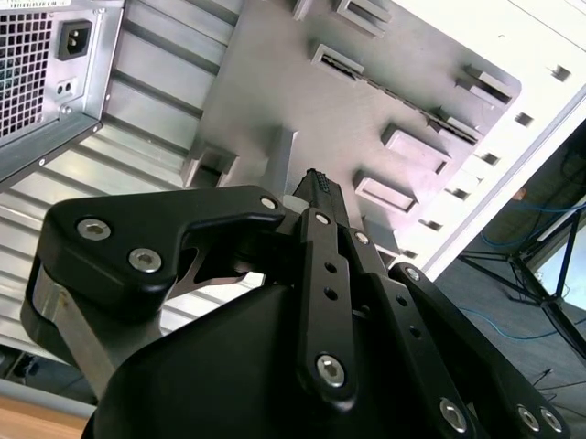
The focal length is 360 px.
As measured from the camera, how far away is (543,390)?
1926 mm

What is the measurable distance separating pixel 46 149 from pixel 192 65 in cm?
12.3

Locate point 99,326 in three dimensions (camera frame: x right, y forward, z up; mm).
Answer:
(-38, 71, -22)

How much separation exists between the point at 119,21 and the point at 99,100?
65mm

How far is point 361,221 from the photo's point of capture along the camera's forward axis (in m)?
0.348

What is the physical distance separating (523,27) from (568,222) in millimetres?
1125

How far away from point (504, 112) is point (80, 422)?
3.273 feet

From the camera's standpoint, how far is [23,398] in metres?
0.816

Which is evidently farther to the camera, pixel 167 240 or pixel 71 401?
pixel 71 401

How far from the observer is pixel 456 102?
28.6 centimetres

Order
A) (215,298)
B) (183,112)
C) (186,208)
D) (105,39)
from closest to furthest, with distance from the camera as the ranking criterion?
(186,208) → (105,39) → (183,112) → (215,298)

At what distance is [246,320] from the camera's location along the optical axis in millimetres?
77

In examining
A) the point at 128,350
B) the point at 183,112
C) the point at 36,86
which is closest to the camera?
the point at 128,350

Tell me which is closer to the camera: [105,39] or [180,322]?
[105,39]

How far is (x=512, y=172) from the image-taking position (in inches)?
12.75

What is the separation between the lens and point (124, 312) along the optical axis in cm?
7.3

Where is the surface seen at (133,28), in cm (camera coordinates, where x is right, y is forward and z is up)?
(-12.1, 27.3, 14.3)

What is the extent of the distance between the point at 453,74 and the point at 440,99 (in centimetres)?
2.0

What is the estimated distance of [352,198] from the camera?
0.335 meters

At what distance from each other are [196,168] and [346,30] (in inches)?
6.05

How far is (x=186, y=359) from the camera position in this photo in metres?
0.062

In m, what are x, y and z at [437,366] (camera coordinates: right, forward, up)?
(0.032, 0.078, -0.033)

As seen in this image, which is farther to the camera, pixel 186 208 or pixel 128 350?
pixel 186 208
